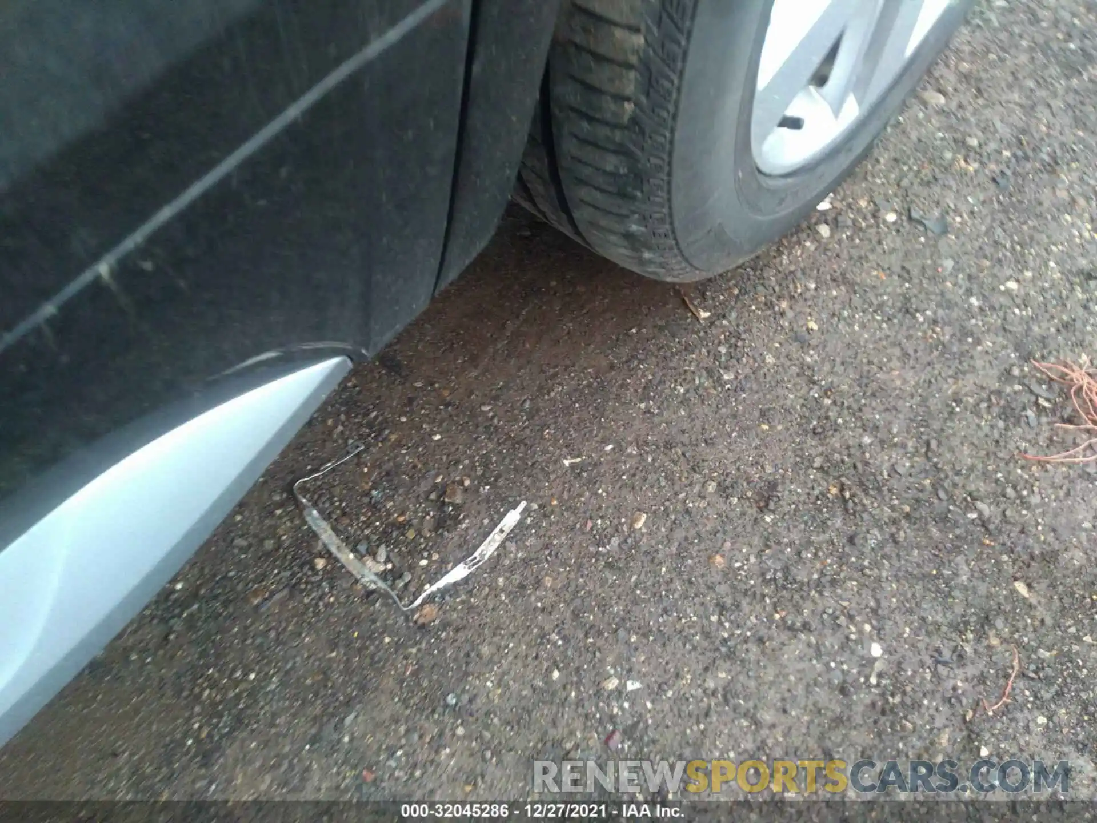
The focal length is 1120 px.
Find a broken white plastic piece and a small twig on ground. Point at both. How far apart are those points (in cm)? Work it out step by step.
Broken white plastic piece: at (365, 571), depth ≈ 89.4 cm
Small twig on ground: at (1007, 685), depth ≈ 86.5 cm
Offset in the image plane ≈ 50.8 cm
Depth offset = 89.4 − 86.5 = 2.9 cm
Straight-line distance = √(offset in the image plane² + depth offset²) = √(50.8² + 2.9²) = 50.9 cm
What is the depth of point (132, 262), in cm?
54.0
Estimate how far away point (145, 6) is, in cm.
49.3
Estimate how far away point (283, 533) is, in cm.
90.9
